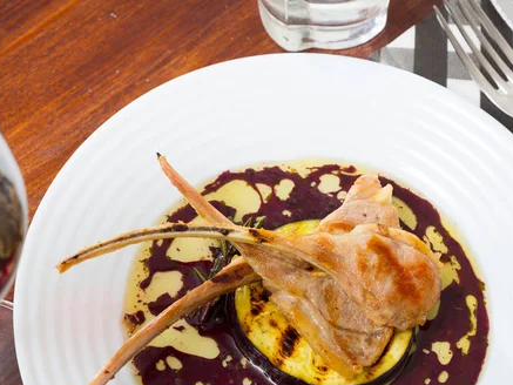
Input: How far is the spot at column 58, row 356 to the rib bone at pixel column 150, row 333? Use a full sentence.
Output: A straight line from the spot at column 58, row 356 to the rib bone at pixel column 150, row 333 would be 4 cm long.
Input: distance camera the rib bone at pixel column 150, row 333
Use a full sentence.
Output: The rib bone at pixel column 150, row 333 lies at roughly 53 cm from the camera.
Input: Find the distance between the fork tine at pixel column 464, row 55 and the camera. Use a full sentence.
Output: The camera sees the fork tine at pixel column 464, row 55 at a depth of 64 cm.
Input: What's the distance from my viewpoint to the spot at column 5, row 249? Use a full sentence.
Output: The spot at column 5, row 249 sits 45 cm from the camera.
